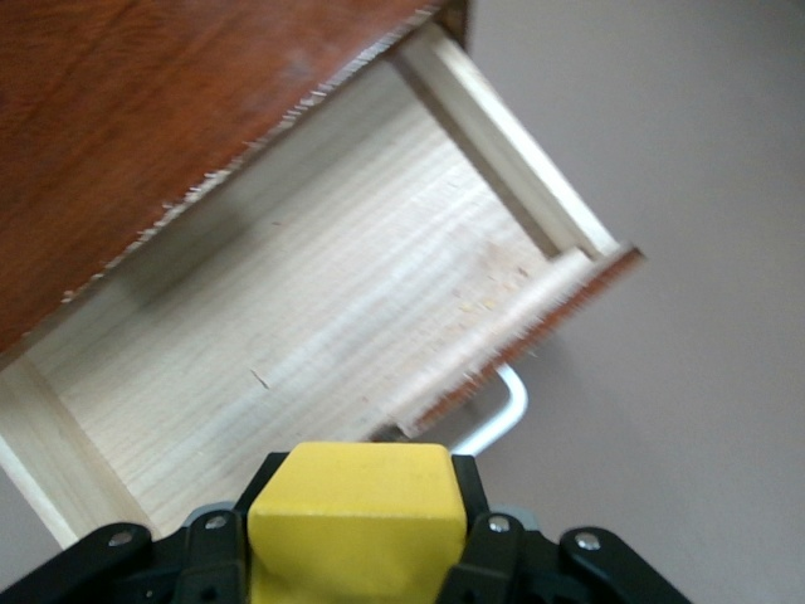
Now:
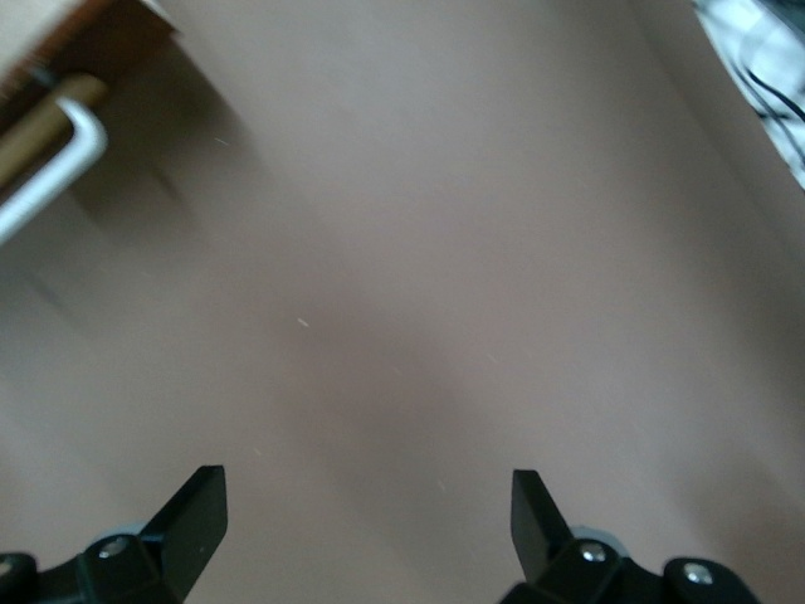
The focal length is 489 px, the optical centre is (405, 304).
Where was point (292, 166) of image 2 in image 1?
[612, 379]
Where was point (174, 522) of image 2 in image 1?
on the gripper
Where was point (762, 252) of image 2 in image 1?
out of view
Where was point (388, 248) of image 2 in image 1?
[727, 476]
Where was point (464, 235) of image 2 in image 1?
out of view
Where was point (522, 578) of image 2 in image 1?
on the gripper
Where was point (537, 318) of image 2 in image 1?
out of view
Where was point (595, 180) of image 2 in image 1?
out of view
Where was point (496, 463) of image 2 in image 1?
out of view
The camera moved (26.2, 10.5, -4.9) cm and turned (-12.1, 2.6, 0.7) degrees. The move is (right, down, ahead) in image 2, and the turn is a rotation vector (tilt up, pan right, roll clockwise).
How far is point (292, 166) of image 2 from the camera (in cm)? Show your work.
Same point in image 1: (612, 379)
Lens distortion: small
Without the rotation = (612, 379) rotated by (12.1, -2.6, -0.7) degrees = (585, 272)
Shift in x = 585 - 292 = 293 px
Pixels from centre = 585 - 405 = 180 px
Depth = (focal length · move right - pixels from centre · move ahead) / shift = (489 · 26.2 - 180 · (-4.9)) / 293 = (12811.8 - (-882)) / 293 = 13693.8 / 293 = 46.7 cm
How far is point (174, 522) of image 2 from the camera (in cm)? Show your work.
Same point in image 1: it moves with the camera, so can't triangulate
Depth by eye ≈ 11.7 cm
